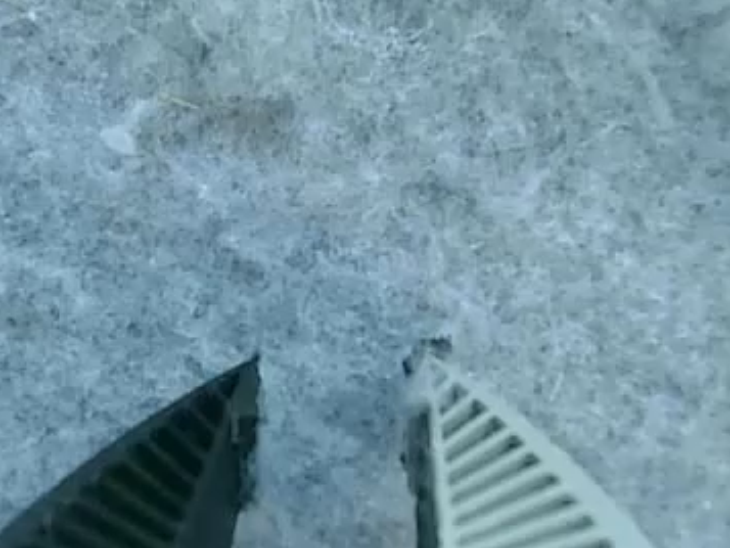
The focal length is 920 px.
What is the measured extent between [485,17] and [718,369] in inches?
2.24

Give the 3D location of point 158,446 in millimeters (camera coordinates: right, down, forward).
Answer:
(-24, 20, 107)

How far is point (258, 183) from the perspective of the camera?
13.1 cm

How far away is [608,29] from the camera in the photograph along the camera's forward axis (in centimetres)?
12.8

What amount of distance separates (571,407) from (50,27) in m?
0.092

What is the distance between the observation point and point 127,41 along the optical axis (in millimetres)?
131

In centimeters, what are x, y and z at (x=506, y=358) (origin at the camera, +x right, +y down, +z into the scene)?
(1.9, 1.2, 13.0)

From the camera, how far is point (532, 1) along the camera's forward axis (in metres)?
0.129

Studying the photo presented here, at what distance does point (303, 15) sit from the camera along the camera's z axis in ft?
0.427

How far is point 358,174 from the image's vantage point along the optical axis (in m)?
0.130

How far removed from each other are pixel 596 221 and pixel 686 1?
32 millimetres

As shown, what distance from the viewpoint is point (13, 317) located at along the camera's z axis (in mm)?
132

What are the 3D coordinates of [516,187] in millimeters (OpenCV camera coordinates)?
(21, -12, 129)

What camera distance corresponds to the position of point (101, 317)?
0.432 feet

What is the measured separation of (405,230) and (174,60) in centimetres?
4.1

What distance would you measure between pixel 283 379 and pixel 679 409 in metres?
0.054

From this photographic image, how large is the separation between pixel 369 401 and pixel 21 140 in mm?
63

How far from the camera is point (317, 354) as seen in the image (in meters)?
0.131
